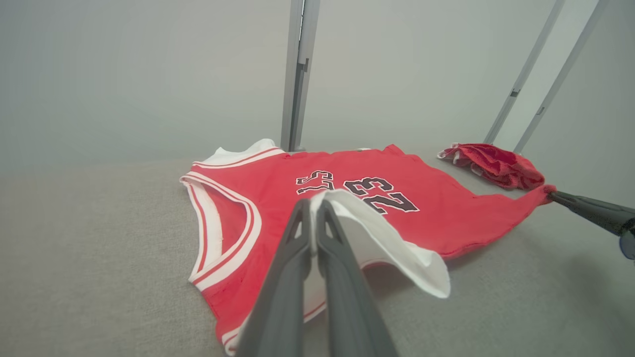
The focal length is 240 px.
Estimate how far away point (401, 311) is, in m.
0.212
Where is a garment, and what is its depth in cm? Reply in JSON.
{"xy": [248, 185], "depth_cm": 33.1}
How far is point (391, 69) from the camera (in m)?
0.760
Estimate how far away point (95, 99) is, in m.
0.510
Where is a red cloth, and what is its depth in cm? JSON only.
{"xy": [494, 162], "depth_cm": 44.1}
